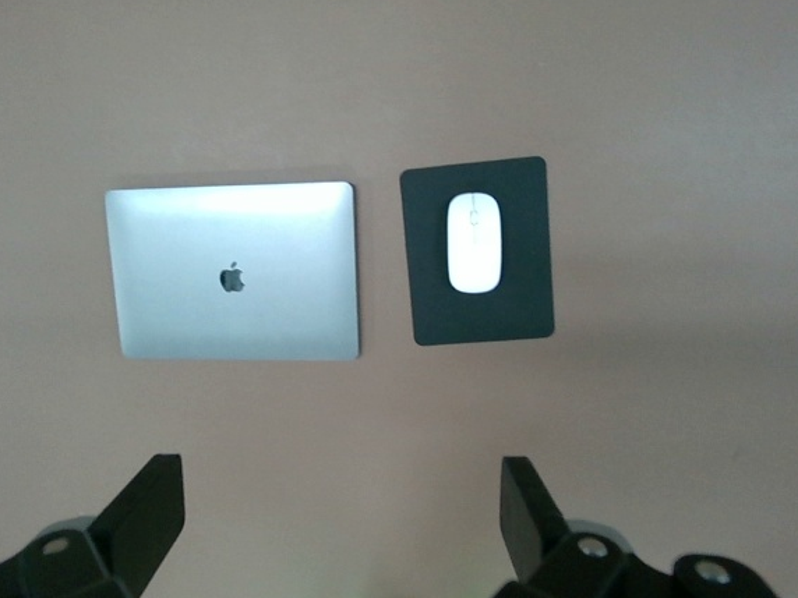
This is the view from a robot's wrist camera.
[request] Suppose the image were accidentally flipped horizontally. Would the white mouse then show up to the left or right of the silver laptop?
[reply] Left
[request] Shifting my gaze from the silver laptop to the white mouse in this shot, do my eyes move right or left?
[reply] Right
